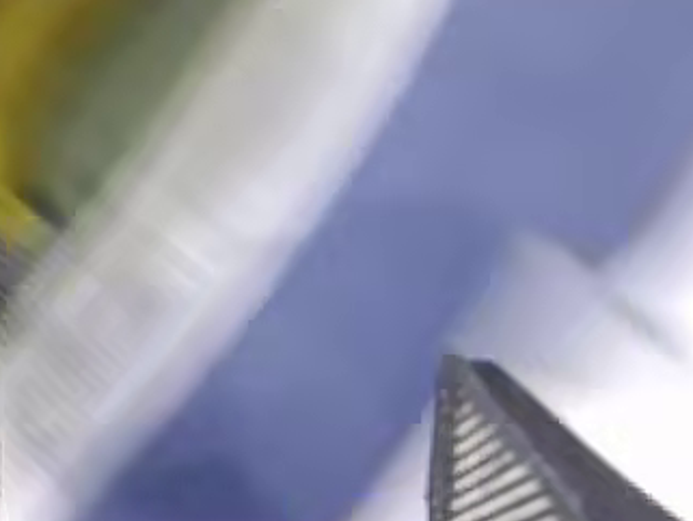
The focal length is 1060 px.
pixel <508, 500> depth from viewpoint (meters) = 0.098
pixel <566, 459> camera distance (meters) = 0.099
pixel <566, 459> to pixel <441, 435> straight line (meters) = 0.021
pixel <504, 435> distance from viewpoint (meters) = 0.102
